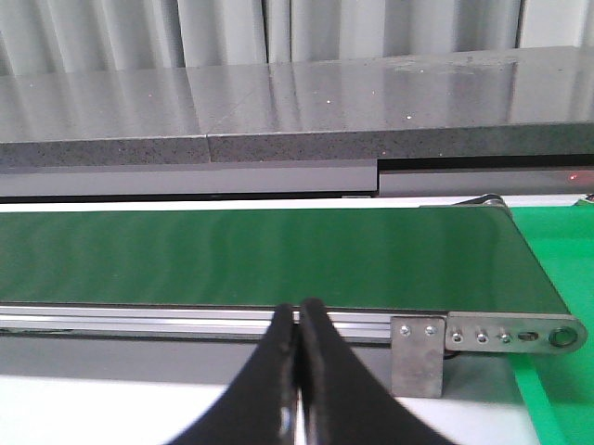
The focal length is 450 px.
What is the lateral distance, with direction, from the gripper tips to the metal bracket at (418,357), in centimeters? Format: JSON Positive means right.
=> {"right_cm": 7.5}
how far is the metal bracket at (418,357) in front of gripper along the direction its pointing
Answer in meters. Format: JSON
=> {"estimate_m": 0.136}
